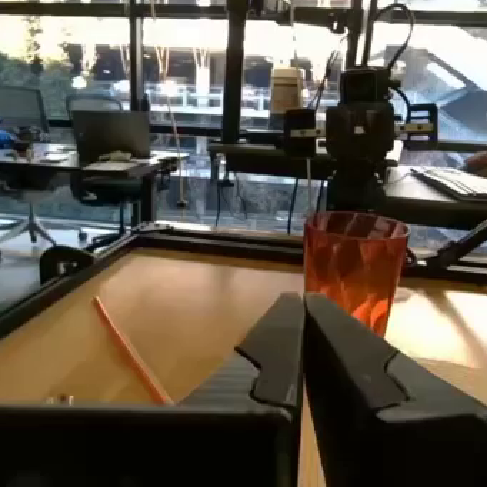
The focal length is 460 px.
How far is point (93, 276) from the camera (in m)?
0.667
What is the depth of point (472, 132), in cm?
299.3
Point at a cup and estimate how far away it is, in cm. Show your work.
Location: (354, 243)
Edge pixels: (304, 255), (398, 280)
Size in pixels = sqrt((398 - 304)^2 + (280 - 255)^2) = 97 px
Actual size ≈ 8.9 cm
Depth = focal length * actual size / size in pixels = 460 * 8.9 / 97 = 42.2 cm
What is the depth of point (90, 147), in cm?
235.3
